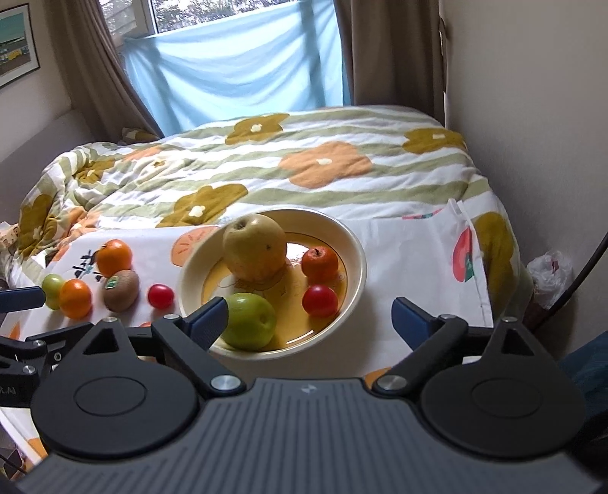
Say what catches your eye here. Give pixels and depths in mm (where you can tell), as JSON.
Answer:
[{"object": "green apple", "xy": [250, 321], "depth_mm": 225}, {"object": "red tomato", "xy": [320, 301], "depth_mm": 251}, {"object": "plastic bag", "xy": [550, 274]}, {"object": "kiwi", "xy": [121, 289], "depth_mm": 292}, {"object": "cream bowl", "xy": [357, 243], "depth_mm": 292}, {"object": "yellow pear", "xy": [254, 247], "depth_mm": 280}]

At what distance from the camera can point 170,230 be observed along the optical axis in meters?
0.421

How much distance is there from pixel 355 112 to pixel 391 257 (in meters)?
0.955

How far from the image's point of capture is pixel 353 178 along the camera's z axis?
78.9 cm

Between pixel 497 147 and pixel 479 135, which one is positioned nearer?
pixel 497 147

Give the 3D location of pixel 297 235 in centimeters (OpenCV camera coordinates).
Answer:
(-1.2, 0.0, 35.4)

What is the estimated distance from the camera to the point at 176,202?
86.0cm

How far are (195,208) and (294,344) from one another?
666mm

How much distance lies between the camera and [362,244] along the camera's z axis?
0.342m

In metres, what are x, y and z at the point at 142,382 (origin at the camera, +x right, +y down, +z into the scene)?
(-0.038, 0.034, 0.050)

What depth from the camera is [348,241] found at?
0.994ft

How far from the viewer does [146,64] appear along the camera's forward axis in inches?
51.19

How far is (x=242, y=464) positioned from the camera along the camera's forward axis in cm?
3.4

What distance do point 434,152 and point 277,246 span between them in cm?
71.5

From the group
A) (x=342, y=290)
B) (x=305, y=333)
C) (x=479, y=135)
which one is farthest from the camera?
(x=479, y=135)

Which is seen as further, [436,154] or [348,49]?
[348,49]

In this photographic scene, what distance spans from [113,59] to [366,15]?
1437 millimetres

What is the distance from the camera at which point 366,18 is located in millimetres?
1004
